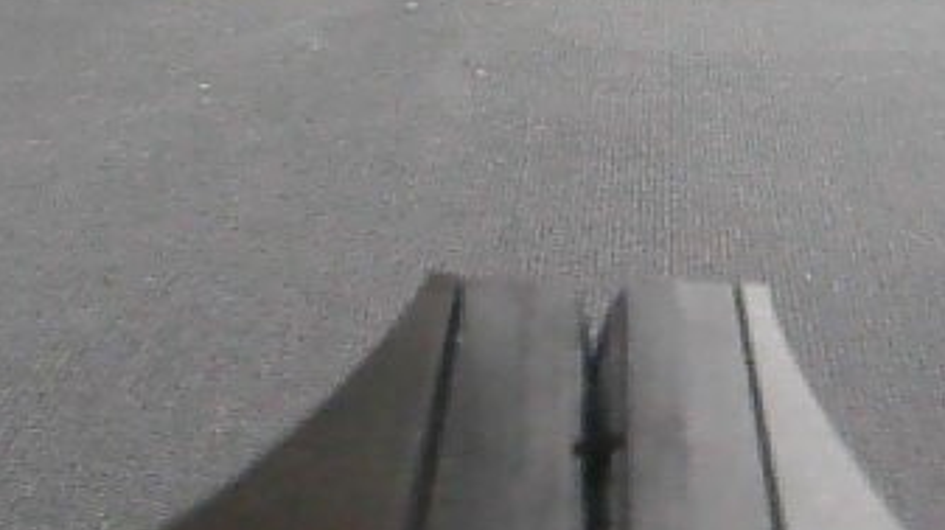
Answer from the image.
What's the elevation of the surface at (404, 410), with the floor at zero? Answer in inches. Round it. Approx. 6 in
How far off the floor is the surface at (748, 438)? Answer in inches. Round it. Approx. 6 in
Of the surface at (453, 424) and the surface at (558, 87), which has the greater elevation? The surface at (453, 424)
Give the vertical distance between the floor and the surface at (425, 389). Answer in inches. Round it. Approx. 6 in
